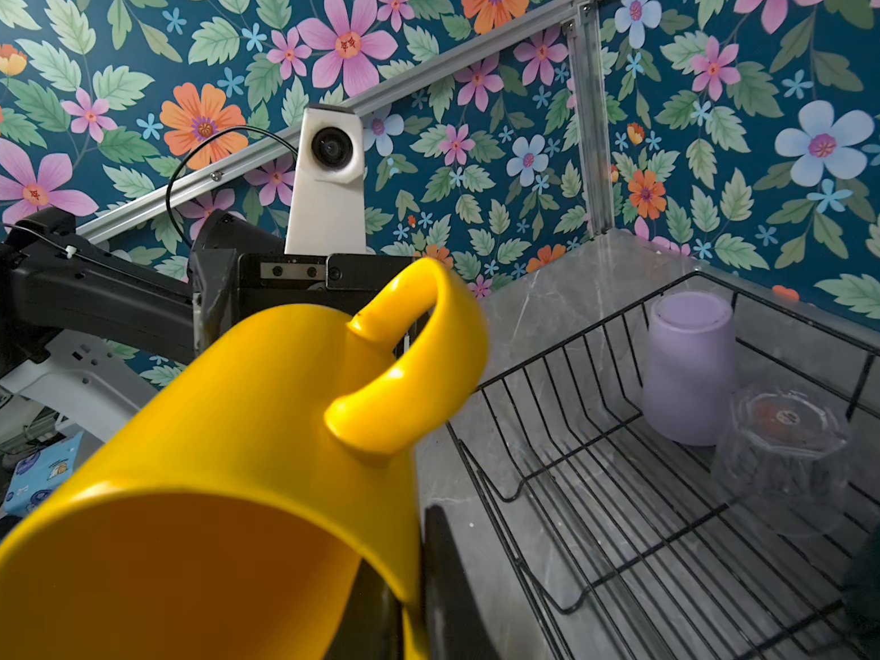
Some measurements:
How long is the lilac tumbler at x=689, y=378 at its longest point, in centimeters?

Somewhere around 14.6 centimeters.

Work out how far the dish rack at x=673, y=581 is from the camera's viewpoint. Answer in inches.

The depth is 13.0 inches.

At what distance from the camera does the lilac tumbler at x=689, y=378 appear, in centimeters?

Around 35.2 centimeters.

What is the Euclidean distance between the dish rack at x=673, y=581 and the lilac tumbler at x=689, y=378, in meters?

Roughly 0.165 meters.

